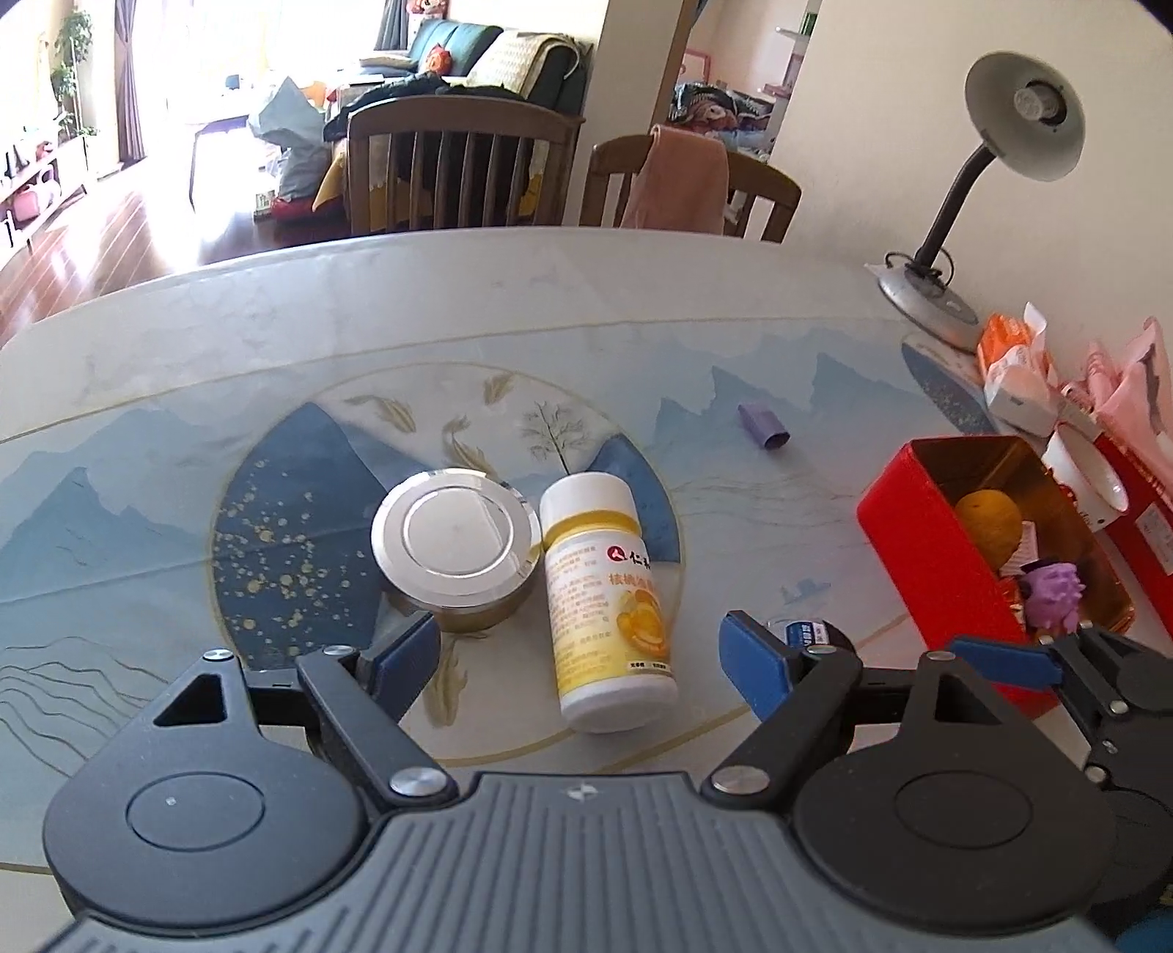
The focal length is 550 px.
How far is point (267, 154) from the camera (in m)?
1.89
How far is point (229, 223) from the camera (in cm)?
203.6
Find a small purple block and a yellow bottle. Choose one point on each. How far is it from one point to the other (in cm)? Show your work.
Small purple block: pixel (763, 425), depth ~ 34.2 cm
Yellow bottle: pixel (616, 683), depth ~ 18.2 cm
Gap across the image ~ 15.2 cm
Depth gap = 34.2 - 18.2 = 16.0 cm
Total distance = sqrt(gap across the image**2 + depth gap**2) = sqrt(15.2**2 + 16.0**2) = 22.1 cm
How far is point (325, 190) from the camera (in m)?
1.52
